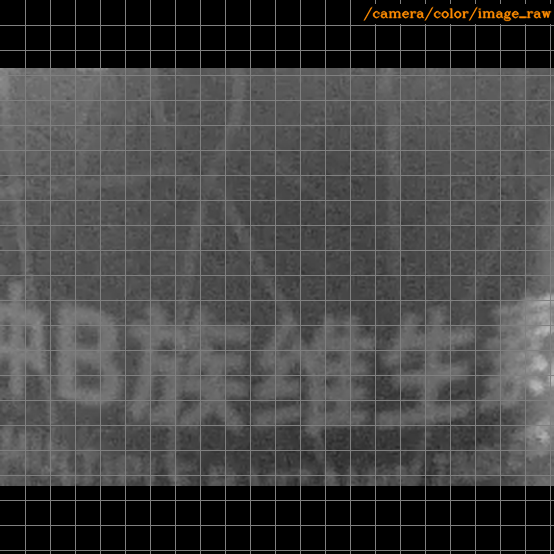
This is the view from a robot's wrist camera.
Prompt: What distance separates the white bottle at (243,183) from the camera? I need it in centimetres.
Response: 4.4

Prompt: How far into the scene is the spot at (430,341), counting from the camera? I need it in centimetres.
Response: 4.9

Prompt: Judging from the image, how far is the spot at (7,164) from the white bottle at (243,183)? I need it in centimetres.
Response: 1.4

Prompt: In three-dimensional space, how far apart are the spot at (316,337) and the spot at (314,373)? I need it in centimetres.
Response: 0.2

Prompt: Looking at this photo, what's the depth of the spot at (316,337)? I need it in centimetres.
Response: 4.7

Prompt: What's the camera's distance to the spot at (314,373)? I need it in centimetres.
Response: 4.8

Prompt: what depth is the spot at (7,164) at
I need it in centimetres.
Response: 4.4

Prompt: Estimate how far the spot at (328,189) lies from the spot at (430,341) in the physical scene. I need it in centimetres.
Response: 1.1

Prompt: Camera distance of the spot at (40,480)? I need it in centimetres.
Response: 5.0

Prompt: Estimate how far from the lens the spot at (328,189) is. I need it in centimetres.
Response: 4.5

